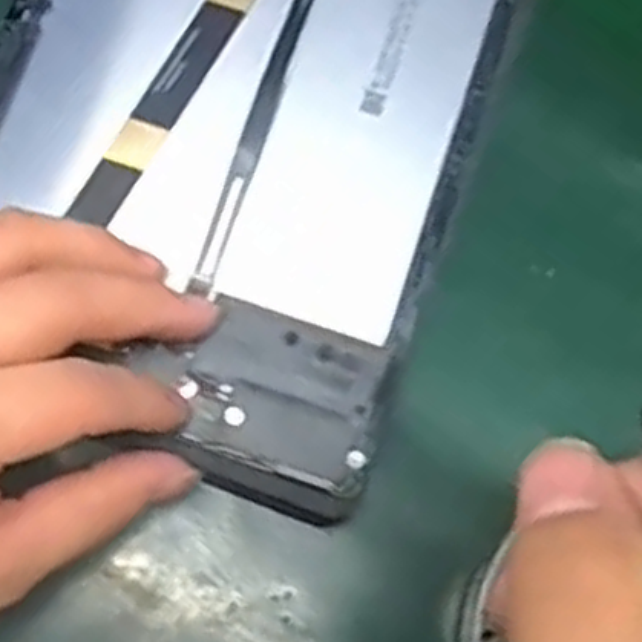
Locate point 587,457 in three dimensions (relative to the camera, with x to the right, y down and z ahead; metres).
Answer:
(0.044, 0.023, 0.192)

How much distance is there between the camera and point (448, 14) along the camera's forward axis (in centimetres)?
35.4

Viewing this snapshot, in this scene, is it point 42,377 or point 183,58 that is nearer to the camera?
point 42,377

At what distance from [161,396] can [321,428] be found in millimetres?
48

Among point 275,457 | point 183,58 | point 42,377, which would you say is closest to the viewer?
point 42,377

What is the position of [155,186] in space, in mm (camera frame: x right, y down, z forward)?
(-51, -41, 331)

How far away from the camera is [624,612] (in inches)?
6.58

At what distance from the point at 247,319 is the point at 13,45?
0.383ft

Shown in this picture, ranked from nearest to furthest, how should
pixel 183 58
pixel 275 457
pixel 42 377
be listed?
pixel 42 377
pixel 275 457
pixel 183 58

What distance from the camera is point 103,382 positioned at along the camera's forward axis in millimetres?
278

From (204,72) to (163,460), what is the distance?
12.3 centimetres

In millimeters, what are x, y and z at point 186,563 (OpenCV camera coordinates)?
(-41, 73, 323)

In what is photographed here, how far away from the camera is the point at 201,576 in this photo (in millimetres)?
322

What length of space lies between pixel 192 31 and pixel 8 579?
17.7 centimetres

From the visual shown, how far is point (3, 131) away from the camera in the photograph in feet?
1.08

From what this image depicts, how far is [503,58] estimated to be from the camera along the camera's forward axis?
35.4 centimetres

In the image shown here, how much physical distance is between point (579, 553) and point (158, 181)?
7.76 inches

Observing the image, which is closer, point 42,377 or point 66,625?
point 42,377

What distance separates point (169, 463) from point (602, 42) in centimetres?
22.6

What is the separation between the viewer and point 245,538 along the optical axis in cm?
32.9

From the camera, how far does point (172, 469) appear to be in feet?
1.00

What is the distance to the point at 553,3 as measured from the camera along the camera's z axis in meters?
0.42
